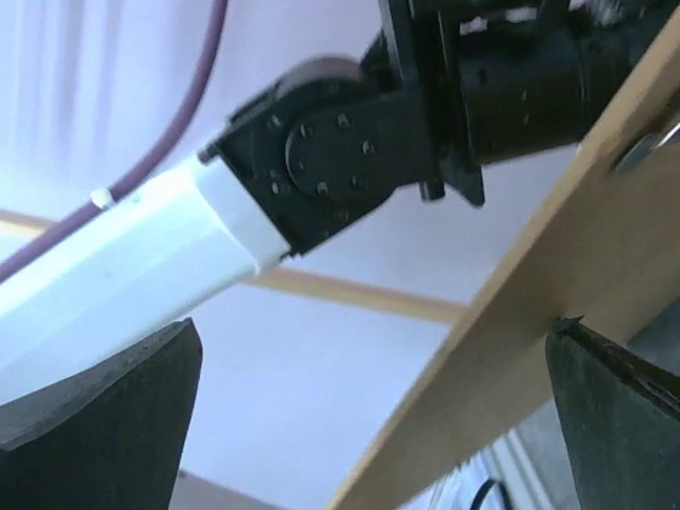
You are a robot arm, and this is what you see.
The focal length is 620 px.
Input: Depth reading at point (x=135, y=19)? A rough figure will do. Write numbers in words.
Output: twenty-two inches
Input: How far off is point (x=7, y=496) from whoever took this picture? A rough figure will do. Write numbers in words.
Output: three inches
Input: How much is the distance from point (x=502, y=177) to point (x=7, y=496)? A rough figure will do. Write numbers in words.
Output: twenty-three inches
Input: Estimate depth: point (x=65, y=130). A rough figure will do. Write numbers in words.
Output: twenty-three inches
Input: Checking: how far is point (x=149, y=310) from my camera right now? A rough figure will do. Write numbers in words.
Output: eleven inches
